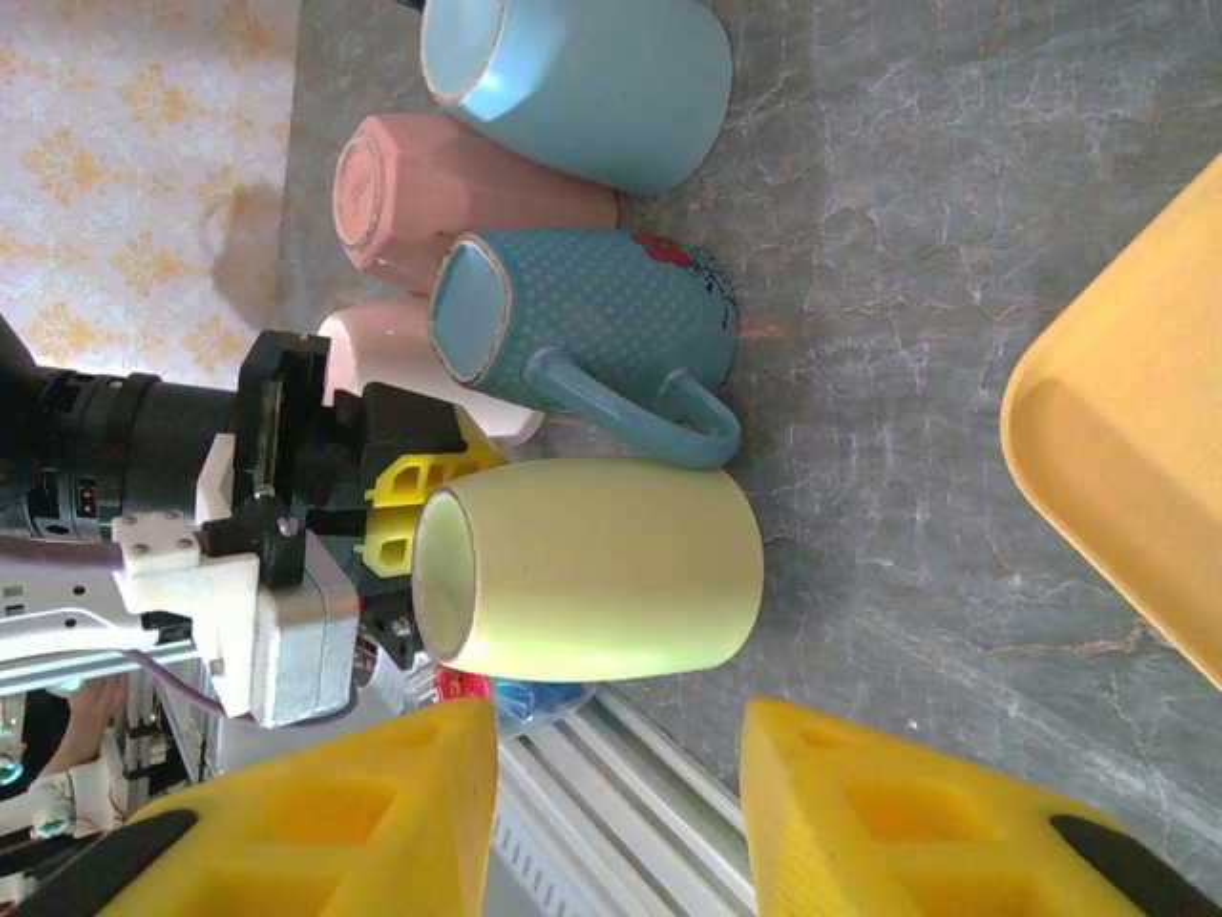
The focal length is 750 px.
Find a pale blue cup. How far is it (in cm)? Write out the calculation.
Pixel: (608, 90)
Edges: (434, 97), (728, 97)
Span in pixels = 728 - 434 = 294 px
Actual span ~ 11.8 cm
Depth = focal length * actual span / span in pixels = 750 * 11.8 / 294 = 30.1 cm
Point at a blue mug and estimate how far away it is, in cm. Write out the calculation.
Pixel: (608, 325)
Edges: (444, 267), (727, 372)
Span in pixels = sqrt((727 - 444)**2 + (372 - 267)**2) = 302 px
Actual span ~ 12.0 cm
Depth = focal length * actual span / span in pixels = 750 * 12.0 / 302 = 29.8 cm
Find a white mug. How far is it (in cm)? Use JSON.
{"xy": [379, 339], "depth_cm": 34.4}
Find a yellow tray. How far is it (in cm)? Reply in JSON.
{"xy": [1114, 400], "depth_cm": 20.8}
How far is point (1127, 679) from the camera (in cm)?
21.1
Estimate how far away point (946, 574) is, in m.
0.25
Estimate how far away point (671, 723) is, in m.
0.34
